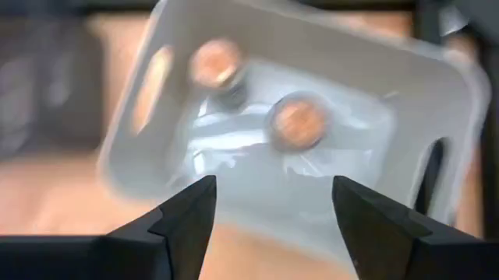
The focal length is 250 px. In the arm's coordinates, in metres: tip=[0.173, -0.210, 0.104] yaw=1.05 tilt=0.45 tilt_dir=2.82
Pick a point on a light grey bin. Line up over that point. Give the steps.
Light grey bin: pixel (404, 97)
Spot straight below the gripper: (274, 171)
Error right in the picture ≈ 0.097 m
Error up in the picture ≈ 0.057 m
Picture right, in the arm's axes = (cos(yaw), sin(yaw)) = (cos(1.05), sin(1.05)) = (0.498, 0.867)
Picture up, in the arm's axes = (-sin(yaw), cos(yaw)) = (-0.867, 0.498)
Move = error right × picture right + error up × picture up = 0.097 × (0.498, 0.867) + 0.057 × (-0.867, 0.498) = (-0.001, 0.112) m
New position = tip + move = (0.173, -0.210) + (-0.001, 0.112) = (0.172, -0.098) m
Length of the move = √((-0.001)² + 0.112²) = 0.112 m
Lined up to begin with (within 0.02 m)? 0.112 ≥ 0.02, so no
